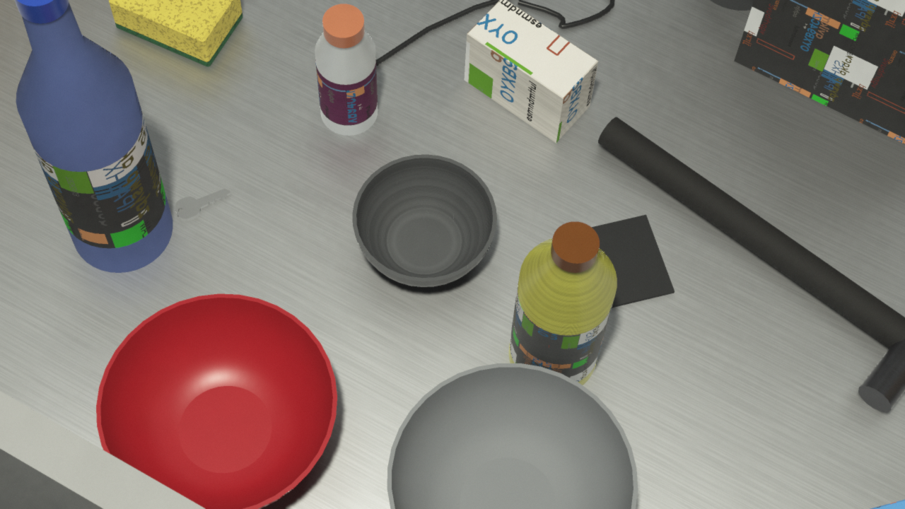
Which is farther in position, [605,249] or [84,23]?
[84,23]

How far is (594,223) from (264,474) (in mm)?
316

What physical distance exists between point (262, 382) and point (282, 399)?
0.78 inches

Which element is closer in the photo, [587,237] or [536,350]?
[587,237]

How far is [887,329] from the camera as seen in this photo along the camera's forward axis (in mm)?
1119

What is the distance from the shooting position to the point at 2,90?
4.005ft

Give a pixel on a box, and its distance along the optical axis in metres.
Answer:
[529,69], 1.164 metres

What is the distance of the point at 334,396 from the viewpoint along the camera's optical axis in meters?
1.049

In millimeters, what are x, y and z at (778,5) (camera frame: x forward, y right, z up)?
(1167, 247, 189)

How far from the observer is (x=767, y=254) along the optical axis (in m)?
1.150

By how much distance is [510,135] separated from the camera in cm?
121.3

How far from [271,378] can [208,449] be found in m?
0.067

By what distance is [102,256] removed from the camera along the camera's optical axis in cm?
112.7

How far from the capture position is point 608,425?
1.052m

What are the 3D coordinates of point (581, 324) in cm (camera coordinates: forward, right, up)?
(100.6, 8.4, -4.6)

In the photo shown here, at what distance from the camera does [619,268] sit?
115.8 cm

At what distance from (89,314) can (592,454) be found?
1.254 ft

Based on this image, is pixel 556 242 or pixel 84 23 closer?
pixel 556 242

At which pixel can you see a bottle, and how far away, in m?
(346,71), 1.132 m
